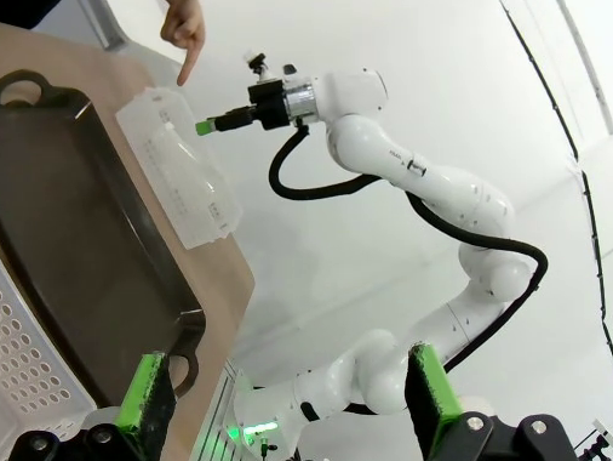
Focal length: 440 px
Input: Which sits further from the lens, point column 122, row 388 or point column 579, row 362?
Output: Point column 579, row 362.
Input: Which is at a greater distance from the camera, point column 382, row 454 or point column 341, row 85?
Output: Point column 382, row 454.
Input: How far is point column 362, row 220 from point column 341, row 85?
Output: Approx. 0.88 m.
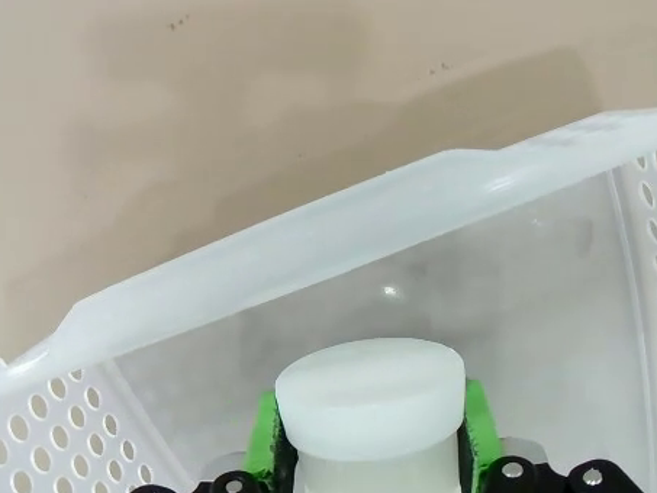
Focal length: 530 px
Input: Which sits further from the lens, point column 337, row 340 or point column 125, row 306?
Output: Point column 337, row 340.
Input: How far is point column 163, row 258 from point column 125, row 306?
Output: Approx. 0.08 m.
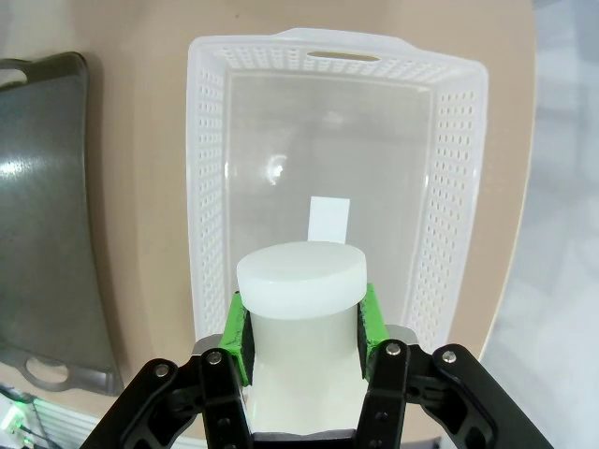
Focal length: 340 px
Input: Which sits further from the lens, point column 357, row 357 or point column 536, row 272?
Output: Point column 536, row 272.
Input: How far is point column 201, row 78 from point column 357, row 357?
Output: Approx. 0.20 m.
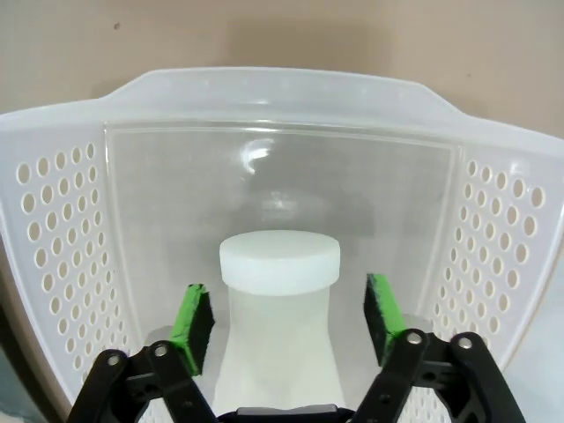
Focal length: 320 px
Input: Which sits further from the lens, point column 200, row 317 or point column 336, row 98?
Output: Point column 200, row 317.
Input: How far is point column 25, row 107 from point column 440, row 285?
Output: Approx. 0.27 m.
